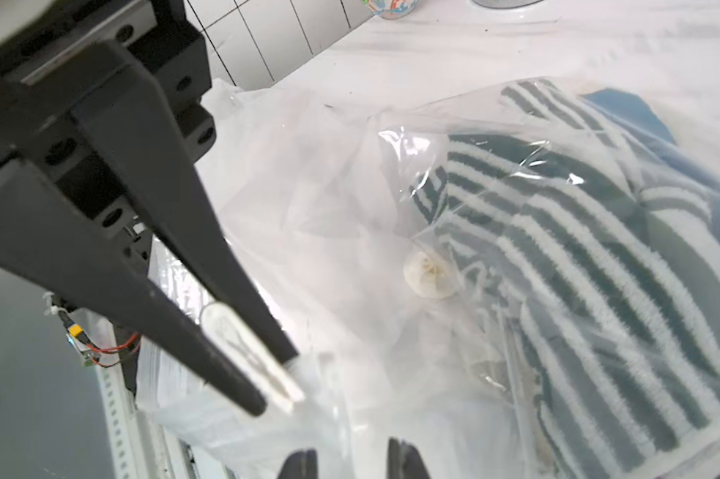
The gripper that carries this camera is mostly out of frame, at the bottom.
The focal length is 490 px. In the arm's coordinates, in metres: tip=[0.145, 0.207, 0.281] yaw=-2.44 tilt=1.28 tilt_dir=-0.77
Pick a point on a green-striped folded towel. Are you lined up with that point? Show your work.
Green-striped folded towel: pixel (614, 273)
Going straight down, the gripper lands: below the image
Error right in the image ≈ 0.101 m
Error up in the image ≈ 0.133 m
Image right, in the arm's axes = (cos(yaw), sin(yaw)) = (cos(-2.44), sin(-2.44)) = (-0.764, -0.645)
Image up, in the arm's axes = (-sin(yaw), cos(yaw)) = (0.645, -0.764)
Move = error right × image right + error up × image up = 0.101 × (-0.764, -0.645) + 0.133 × (0.645, -0.764) = (0.009, -0.167) m
New position = tip + move = (0.145, 0.207) + (0.009, -0.167) = (0.154, 0.040) m
Distance to move = √(0.009² + (-0.167)²) = 0.167 m
Lined up (within 0.02 m)? 0.167 ≥ 0.02, so no
